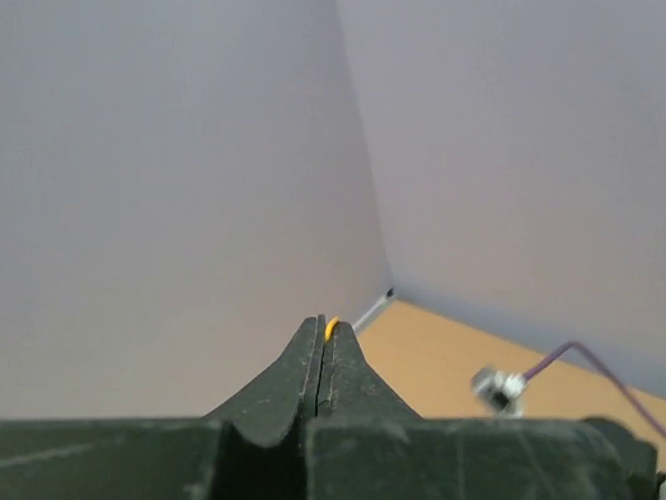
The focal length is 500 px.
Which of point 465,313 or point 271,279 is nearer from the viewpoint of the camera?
point 271,279

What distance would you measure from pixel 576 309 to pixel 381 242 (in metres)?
0.39

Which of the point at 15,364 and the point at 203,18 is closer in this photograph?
the point at 15,364

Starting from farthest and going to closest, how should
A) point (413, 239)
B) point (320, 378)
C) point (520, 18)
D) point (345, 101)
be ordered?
1. point (413, 239)
2. point (345, 101)
3. point (520, 18)
4. point (320, 378)

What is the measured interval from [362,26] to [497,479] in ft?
2.78

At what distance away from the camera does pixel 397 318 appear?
3.250 feet

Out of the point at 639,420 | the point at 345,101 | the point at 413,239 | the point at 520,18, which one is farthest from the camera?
the point at 413,239

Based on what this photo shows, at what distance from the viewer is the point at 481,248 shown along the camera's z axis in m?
0.88

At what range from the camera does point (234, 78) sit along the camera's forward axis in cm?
67.6

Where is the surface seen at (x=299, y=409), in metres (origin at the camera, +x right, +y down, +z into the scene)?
(-0.005, 0.026, 0.080)

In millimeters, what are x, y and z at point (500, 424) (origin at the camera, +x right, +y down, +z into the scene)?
(11, 12, 33)

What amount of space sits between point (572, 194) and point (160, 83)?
569 millimetres

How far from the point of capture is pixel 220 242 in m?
0.73

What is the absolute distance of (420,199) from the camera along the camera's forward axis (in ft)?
3.00

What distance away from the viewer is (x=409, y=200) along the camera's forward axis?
36.69 inches

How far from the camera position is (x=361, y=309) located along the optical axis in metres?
1.04

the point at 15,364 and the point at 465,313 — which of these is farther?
the point at 465,313

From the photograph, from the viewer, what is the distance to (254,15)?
67.5 cm

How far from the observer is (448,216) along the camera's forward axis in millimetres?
890

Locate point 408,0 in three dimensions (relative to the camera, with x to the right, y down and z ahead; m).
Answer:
(0.108, -0.354, 0.717)

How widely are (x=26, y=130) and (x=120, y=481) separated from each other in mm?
589

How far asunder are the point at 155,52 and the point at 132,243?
231mm

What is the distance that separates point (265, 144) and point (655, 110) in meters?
0.51
